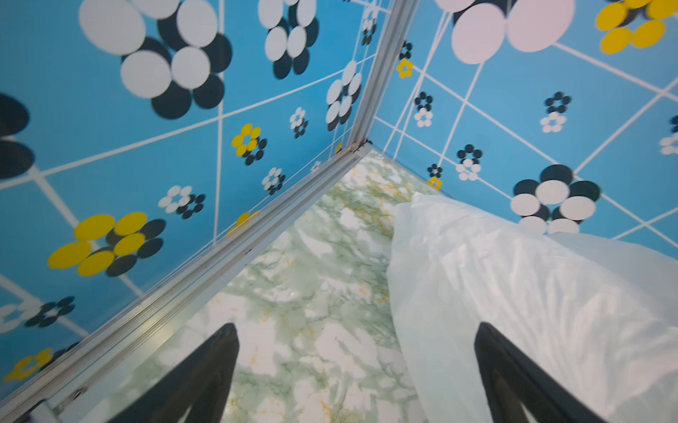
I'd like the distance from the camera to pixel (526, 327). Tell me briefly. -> It's 18.3 cm away.
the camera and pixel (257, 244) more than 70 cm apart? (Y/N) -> N
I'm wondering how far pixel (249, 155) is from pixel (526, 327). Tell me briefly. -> Close to 36.5 cm.
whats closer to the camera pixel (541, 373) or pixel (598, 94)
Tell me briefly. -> It's pixel (541, 373).
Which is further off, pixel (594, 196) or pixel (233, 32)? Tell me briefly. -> Pixel (594, 196) lies farther out.
